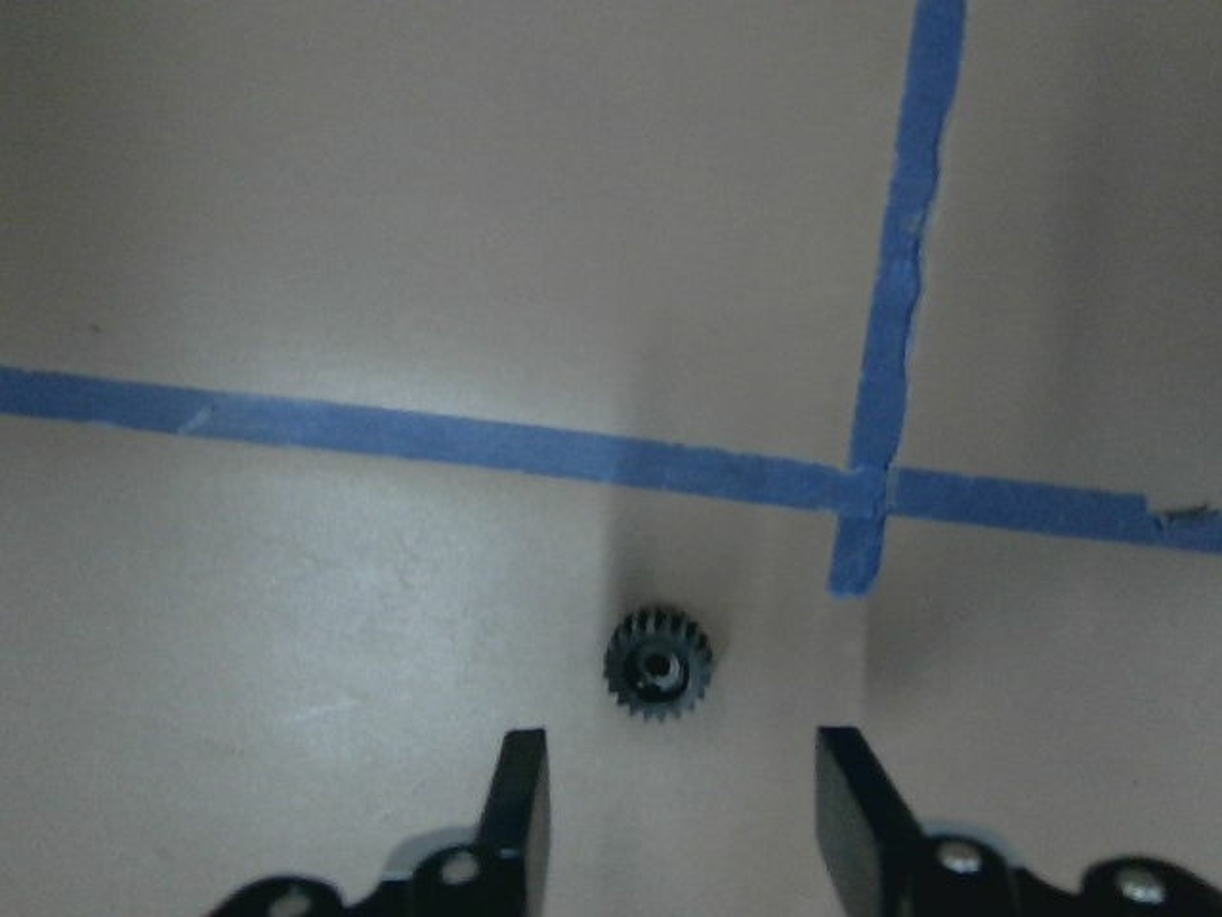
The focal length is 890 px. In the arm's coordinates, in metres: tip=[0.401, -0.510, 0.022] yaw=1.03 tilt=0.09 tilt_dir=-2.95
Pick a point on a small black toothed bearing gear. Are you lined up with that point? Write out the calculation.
Small black toothed bearing gear: at (657, 665)
Where the gripper would land: (679, 726)
Gap right in the image ≈ -0.004 m
Gap up in the image ≈ 0.014 m
Image right, in the arm's axes = (cos(yaw), sin(yaw)) = (cos(1.03), sin(1.03)) = (0.515, 0.857)
Image up, in the arm's axes = (-sin(yaw), cos(yaw)) = (-0.857, 0.515)
Move = gap right × image right + gap up × image up = -0.004 × (0.515, 0.857) + 0.014 × (-0.857, 0.515) = (-0.014, 0.004) m
New position = tip + move = (0.401, -0.510) + (-0.014, 0.004) = (0.387, -0.506) m
Length of the move = √((-0.014)² + 0.004²) = 0.015 m
Lined up (within 0.02 m)? 0.015 < 0.02, so yes
